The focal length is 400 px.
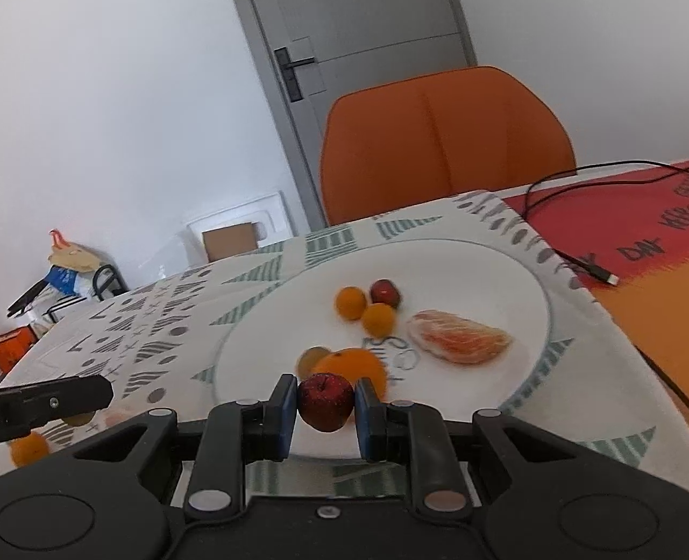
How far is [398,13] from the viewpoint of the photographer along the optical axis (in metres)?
1.347

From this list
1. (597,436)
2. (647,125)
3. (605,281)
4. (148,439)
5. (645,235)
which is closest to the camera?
(148,439)

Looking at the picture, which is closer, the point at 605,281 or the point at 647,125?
the point at 605,281

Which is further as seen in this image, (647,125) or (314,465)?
(647,125)

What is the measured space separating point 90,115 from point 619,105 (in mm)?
1964

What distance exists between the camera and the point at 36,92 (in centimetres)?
135.1

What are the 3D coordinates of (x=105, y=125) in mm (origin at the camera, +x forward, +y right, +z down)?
(1478, -1062, -703)

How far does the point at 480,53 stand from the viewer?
1.364m

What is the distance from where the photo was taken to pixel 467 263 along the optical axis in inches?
10.86

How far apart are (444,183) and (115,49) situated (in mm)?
1559

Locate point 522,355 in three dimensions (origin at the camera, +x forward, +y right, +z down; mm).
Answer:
(188, 91, 38)

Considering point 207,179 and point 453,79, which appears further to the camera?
point 207,179

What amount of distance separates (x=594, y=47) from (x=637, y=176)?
555 mm

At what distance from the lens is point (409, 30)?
4.526ft

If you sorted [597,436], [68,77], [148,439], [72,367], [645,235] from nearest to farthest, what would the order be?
[148,439] < [597,436] < [645,235] < [72,367] < [68,77]

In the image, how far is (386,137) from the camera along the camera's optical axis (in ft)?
2.265

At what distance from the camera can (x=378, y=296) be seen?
285 millimetres

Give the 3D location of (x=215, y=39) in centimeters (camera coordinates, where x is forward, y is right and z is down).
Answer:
(136.4, -51.3, -98.3)

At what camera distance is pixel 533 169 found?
64.8 centimetres

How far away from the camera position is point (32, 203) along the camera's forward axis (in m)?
1.585

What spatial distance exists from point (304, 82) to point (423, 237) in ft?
4.322

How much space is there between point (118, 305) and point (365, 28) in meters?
1.415

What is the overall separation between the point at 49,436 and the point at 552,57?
1312 mm
